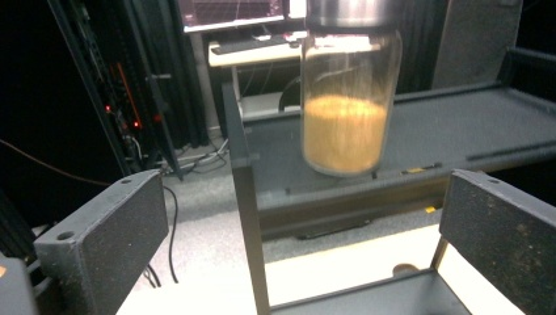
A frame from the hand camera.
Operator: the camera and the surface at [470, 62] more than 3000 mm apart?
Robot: no
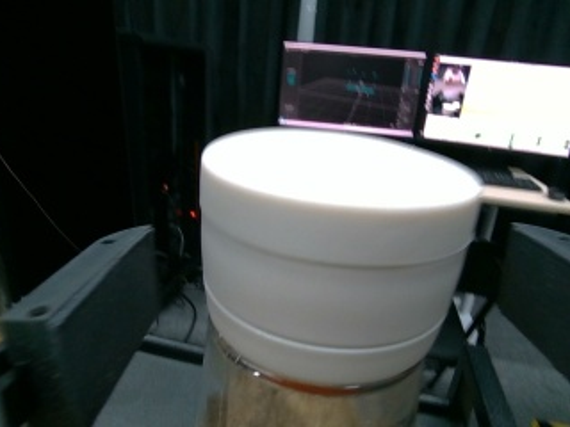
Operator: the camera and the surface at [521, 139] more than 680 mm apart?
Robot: yes
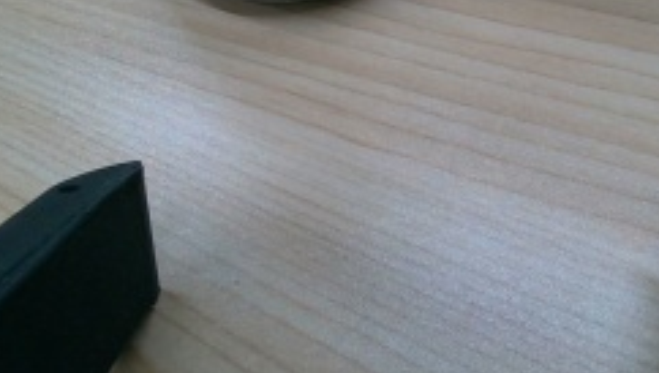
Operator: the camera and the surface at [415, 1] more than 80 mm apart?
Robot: yes
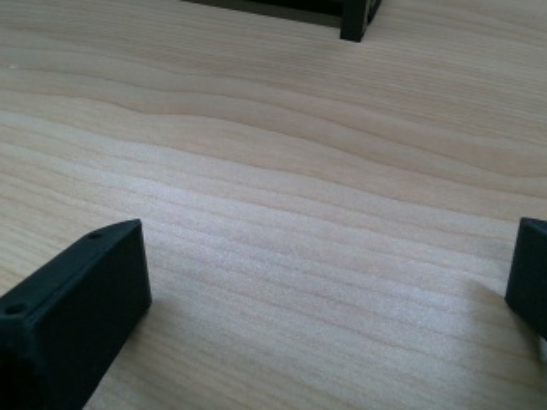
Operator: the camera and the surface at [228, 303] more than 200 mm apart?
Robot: no
